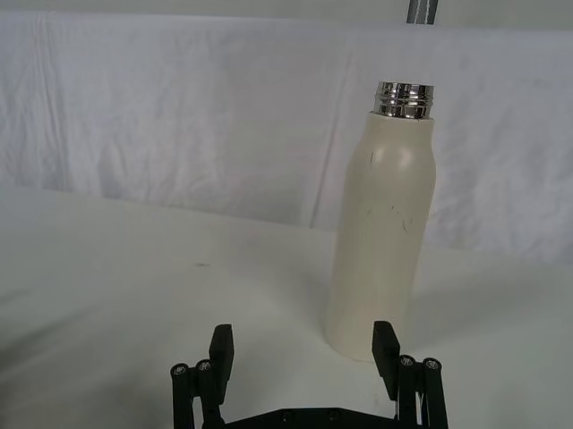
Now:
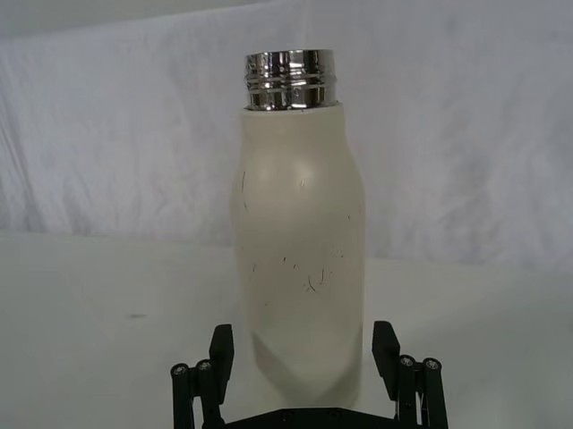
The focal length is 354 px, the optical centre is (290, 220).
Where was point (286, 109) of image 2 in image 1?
[402, 117]
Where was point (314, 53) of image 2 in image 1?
[425, 87]
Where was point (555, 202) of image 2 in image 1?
[524, 206]
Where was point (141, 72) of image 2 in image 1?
[196, 61]
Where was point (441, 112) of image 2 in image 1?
[448, 127]
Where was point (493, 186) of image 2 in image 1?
[480, 190]
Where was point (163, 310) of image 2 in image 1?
[219, 264]
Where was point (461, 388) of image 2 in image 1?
[460, 324]
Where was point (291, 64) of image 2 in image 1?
[410, 92]
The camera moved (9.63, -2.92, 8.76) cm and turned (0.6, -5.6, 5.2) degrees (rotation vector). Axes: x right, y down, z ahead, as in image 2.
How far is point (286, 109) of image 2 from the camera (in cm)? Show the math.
Match in image 1: (402, 117)
Lens distortion: small
With the camera's turn undone = (402, 117) rotated by (-0.6, 5.6, -5.2) degrees = (431, 106)
Disparity in x = 431 - 286 = 145 px
Pixels from centre = 431 - 290 = 141 px
Depth = (focal length · move right - pixels from centre · move ahead) / disparity = (354 · 9.63 - 141 · 8.76) / 145 = (3409.02 - 1235.16) / 145 = 2173.86 / 145 = 15.0 cm
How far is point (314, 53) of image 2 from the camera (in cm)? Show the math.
Match in image 1: (425, 87)
Lens distortion: small
With the camera's turn undone = (425, 87) rotated by (-0.6, 5.6, -5.2) degrees = (452, 72)
Disparity in x = 452 - 314 = 138 px
Pixels from centre = 452 - 290 = 162 px
Depth = (focal length · move right - pixels from centre · move ahead) / disparity = (354 · 9.63 - 162 · 8.76) / 138 = (3409.02 - 1419.12) / 138 = 1989.9 / 138 = 14.4 cm
